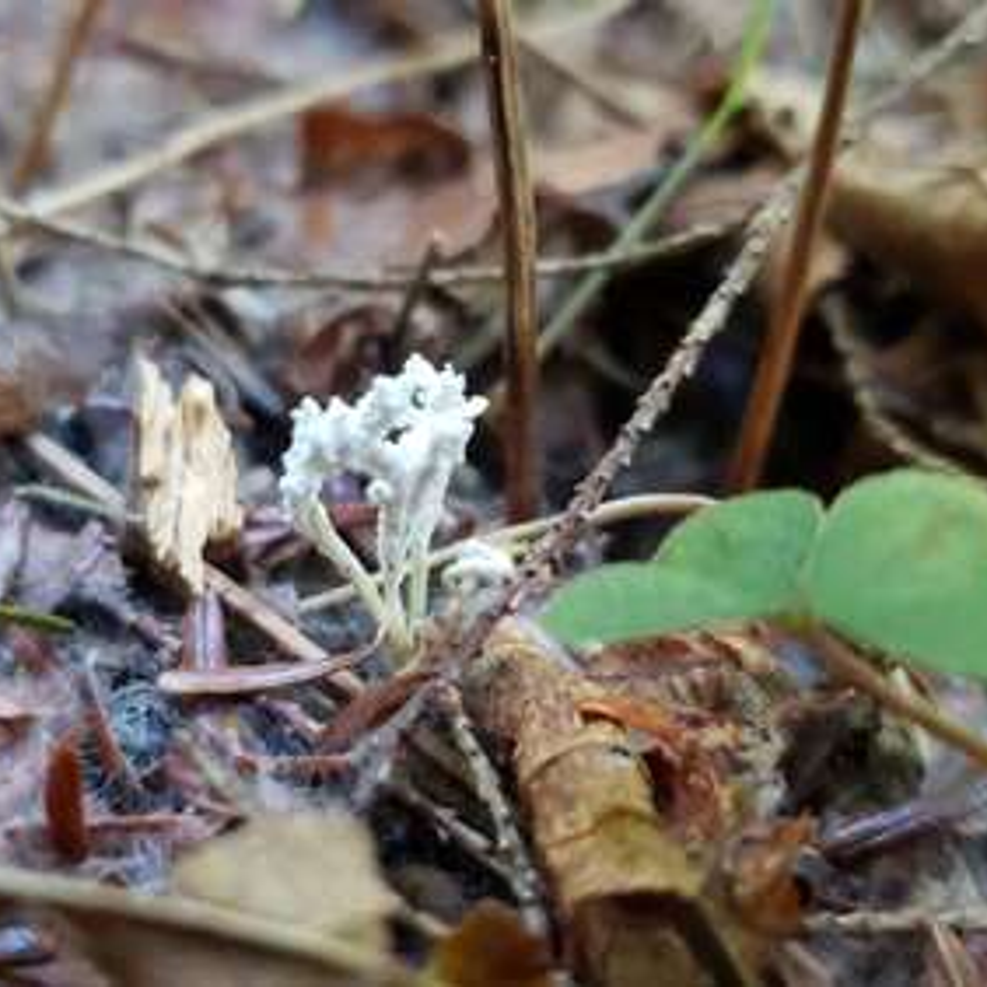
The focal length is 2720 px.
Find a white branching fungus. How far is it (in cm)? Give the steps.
Position in the image: (393, 481)
Endpoints: (386, 638), (411, 358)
Size in the image = sqrt((411 - 386)^2 + (638 - 358)^2) = 281 px
Real size: about 1.9 cm
Depth = focal length * real size / size in the image = 2720 * 1.9 / 281 = 18.4 cm
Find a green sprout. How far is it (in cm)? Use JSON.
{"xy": [845, 575], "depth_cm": 16.5}
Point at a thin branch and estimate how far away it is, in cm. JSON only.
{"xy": [253, 271], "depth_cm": 23.1}
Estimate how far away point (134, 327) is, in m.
0.230
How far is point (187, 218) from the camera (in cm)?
26.2
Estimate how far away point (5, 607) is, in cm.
19.3
